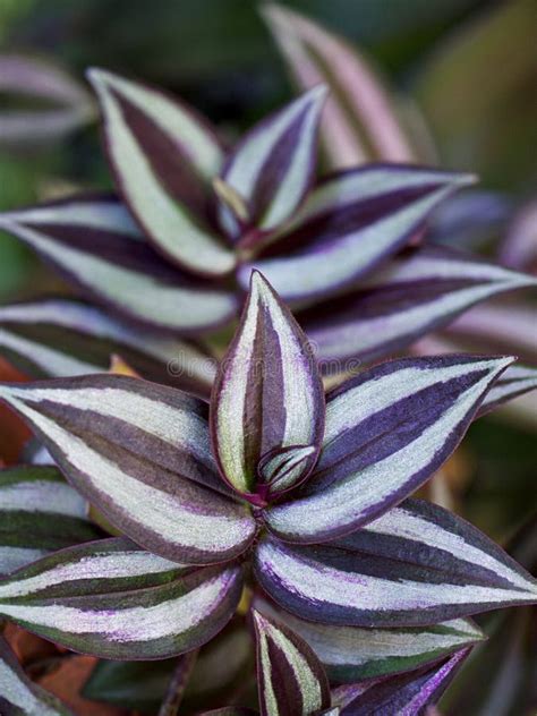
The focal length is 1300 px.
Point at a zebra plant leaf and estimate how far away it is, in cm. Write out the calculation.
Pixel: (385, 441)
Endpoints: (283, 538), (485, 357)
Apparent size = sqrt((485 - 283)**2 + (538 - 357)**2) = 271 px
Real size ~ 4.0 cm
Depth = focal length * real size / apparent size = 1300 * 4.0 / 271 = 19.2 cm
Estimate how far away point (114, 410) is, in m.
0.189
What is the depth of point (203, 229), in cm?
26.0
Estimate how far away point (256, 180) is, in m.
0.258
